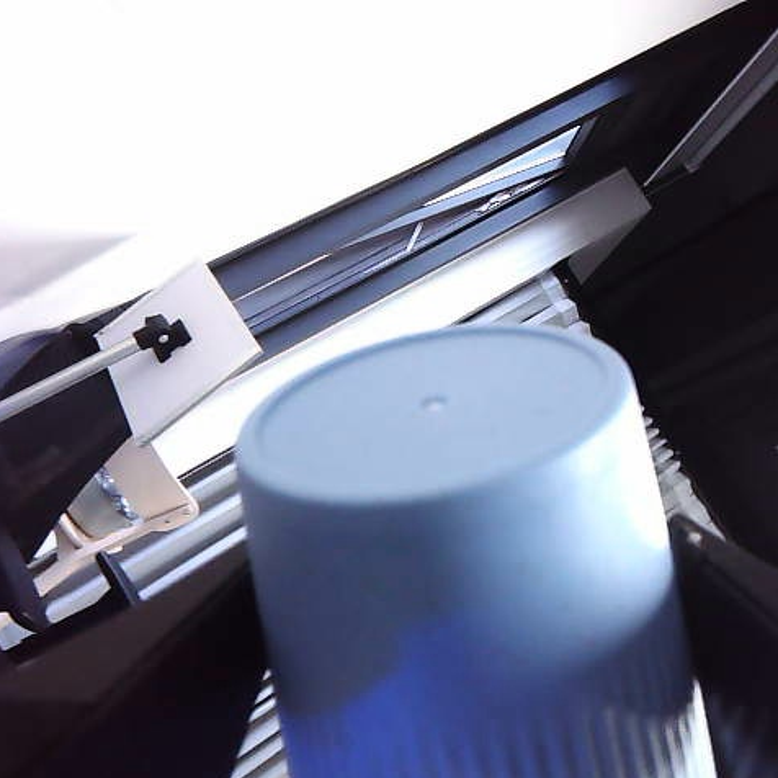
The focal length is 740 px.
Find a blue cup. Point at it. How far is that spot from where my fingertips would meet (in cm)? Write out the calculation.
Where the fingertips would meet: pixel (475, 543), depth ≈ 13.3 cm
Blue cup: pixel (448, 523), depth ≈ 8.9 cm
Ahead = object depth − fingertip depth = 8.9 − 13.3 = -4.4 cm
Right of the fingertips ≈ -0.3 cm
Down from the fingertips ≈ -1.1 cm
Straight-line distance = √(ahead² + right² + down²) = √((-4.4)² + (-0.3)² + (-1.1)²) = 4.5 cm
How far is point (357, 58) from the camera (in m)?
1.171
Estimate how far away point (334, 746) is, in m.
0.098
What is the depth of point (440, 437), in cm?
9.7
